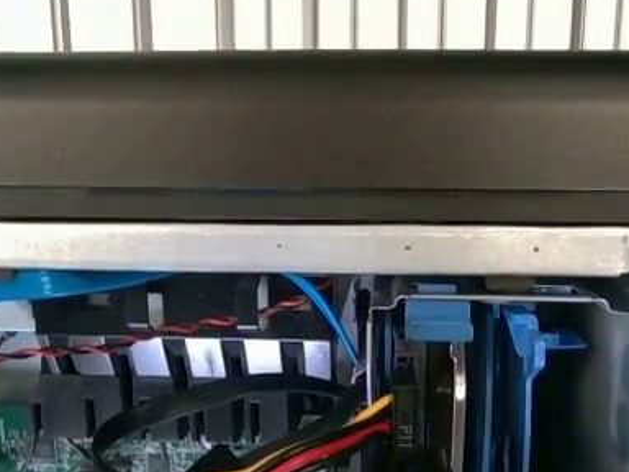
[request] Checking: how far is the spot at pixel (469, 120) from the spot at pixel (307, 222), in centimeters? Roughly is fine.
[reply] 4
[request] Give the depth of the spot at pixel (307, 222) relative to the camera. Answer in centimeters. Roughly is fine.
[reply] 14
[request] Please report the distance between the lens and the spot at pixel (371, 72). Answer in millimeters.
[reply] 141
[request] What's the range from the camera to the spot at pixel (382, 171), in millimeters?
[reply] 139
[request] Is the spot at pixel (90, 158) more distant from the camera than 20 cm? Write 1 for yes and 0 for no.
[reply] 0
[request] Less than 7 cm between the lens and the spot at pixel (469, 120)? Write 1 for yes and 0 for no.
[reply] 0
